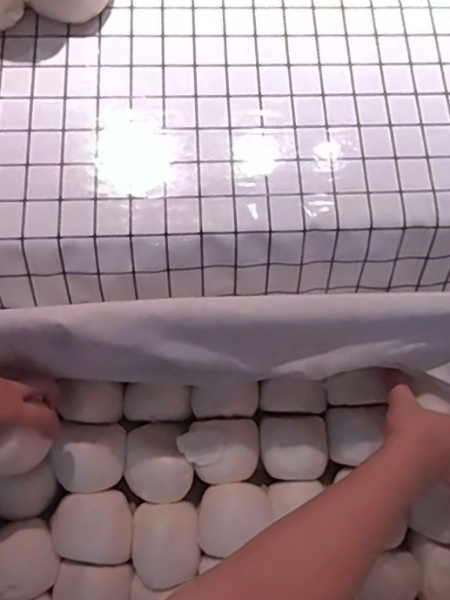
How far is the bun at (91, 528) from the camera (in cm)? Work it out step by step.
Edge pixels: (50, 528), (132, 528)
True span: about 8.9 cm
Apparent span = 132 - 50 = 82 px
Focal length: about 510 px
Depth = focal length * true span / apparent span = 510 * 8.9 / 82 = 55.4 cm
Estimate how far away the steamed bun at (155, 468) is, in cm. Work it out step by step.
Edge pixels: (158, 423), (158, 504)
True span: about 9.4 cm
Apparent span = 504 - 423 = 81 px
Depth = focal length * true span / apparent span = 510 * 9.4 / 81 = 59.2 cm
